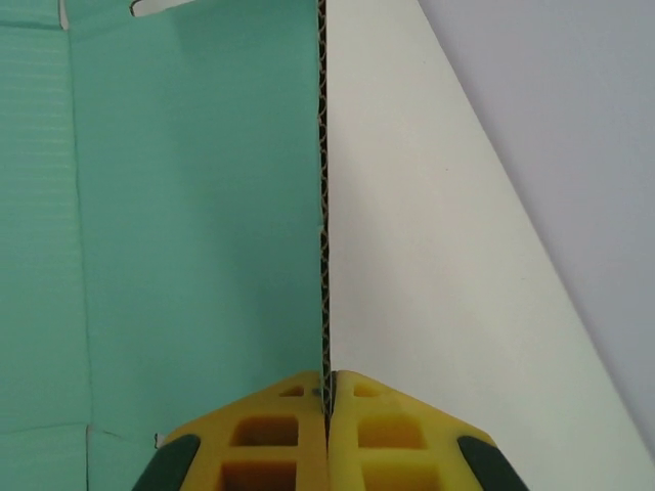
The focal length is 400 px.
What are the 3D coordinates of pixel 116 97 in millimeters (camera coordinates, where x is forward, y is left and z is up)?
(153, 82, 57)

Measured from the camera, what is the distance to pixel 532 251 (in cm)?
43.2

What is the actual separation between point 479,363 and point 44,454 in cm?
29.3

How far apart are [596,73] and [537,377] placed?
29.3cm

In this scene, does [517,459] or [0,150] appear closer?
[0,150]

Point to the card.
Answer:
[184, 205]

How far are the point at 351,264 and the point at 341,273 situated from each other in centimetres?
1.3

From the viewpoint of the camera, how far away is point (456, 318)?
1.069 feet

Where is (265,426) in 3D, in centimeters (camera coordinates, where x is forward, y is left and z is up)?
(7.3, 1.2, -3.3)

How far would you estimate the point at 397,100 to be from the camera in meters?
0.38

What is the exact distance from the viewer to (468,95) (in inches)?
18.61

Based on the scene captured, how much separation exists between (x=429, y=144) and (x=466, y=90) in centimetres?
13.9

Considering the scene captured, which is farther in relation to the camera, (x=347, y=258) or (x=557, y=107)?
(x=557, y=107)

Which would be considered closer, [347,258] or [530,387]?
[347,258]

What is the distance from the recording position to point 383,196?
0.32m

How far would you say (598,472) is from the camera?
0.37 m

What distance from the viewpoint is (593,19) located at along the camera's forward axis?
36.7 cm

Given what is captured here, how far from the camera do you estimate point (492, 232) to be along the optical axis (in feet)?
1.31
